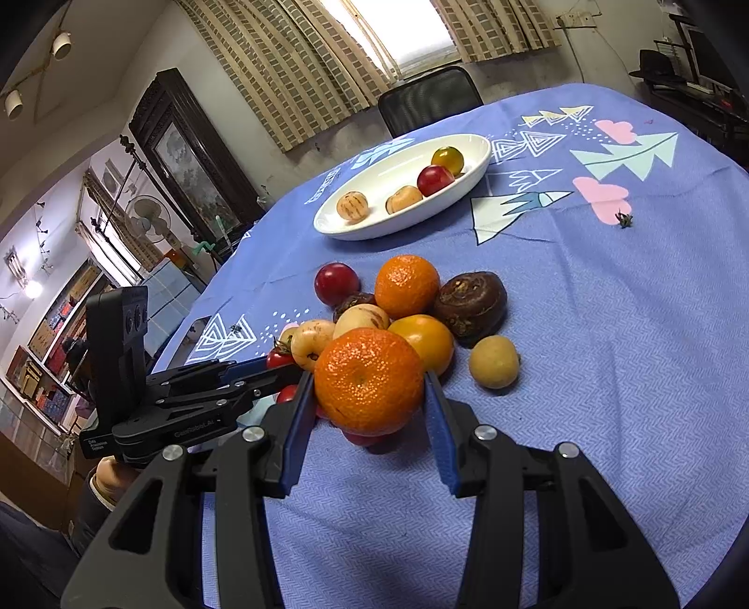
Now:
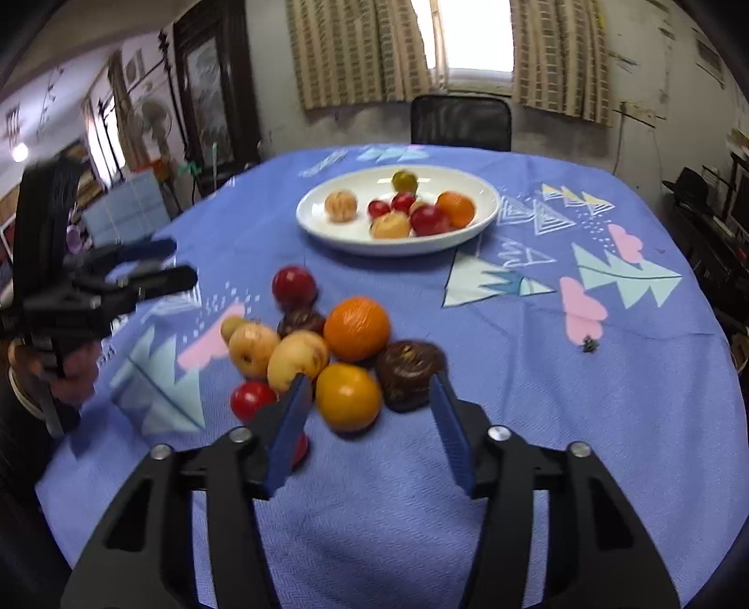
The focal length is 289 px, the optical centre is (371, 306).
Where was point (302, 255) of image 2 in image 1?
[335, 259]
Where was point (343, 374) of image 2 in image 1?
[406, 322]
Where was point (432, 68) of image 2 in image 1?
[380, 66]
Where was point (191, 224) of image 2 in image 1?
[222, 282]
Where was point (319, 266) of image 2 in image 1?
[353, 260]
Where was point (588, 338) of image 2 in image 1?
[620, 215]
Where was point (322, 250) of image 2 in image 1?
[351, 247]
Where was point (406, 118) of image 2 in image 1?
[379, 120]
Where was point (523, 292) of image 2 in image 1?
[545, 203]
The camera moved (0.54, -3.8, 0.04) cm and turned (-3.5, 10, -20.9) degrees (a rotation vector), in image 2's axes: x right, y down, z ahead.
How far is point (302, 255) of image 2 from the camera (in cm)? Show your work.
In image 1: (335, 259)
Lens distortion: small
With the camera's turn undone = (335, 259) rotated by (3.5, -10, 20.9) degrees = (306, 220)
Shift in y = 220 - 255 = -35 px
Pixels from centre = 220 - 306 = -86 px
Depth = (focal length × move down - pixels from centre × move ahead) / shift = (289 × (-3.8) - (-86) × 0.04) / (-35) = (-1098.2 - (-3.44)) / (-35) = -1094.76 / (-35) = 31.3 cm
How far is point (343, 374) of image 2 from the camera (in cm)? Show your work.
In image 1: (406, 322)
Lens distortion: small
With the camera's turn undone = (406, 322) rotated by (3.5, -10, 20.9) degrees = (352, 307)
Shift in y = 307 - 374 = -67 px
Pixels from centre = 307 - 306 = 1 px
Depth = (focal length × move down - pixels from centre × move ahead) / shift = (289 × (-3.8) - 1 × 0.04) / (-67) = (-1098.2 - 0.04) / (-67) = -1098.24 / (-67) = 16.4 cm
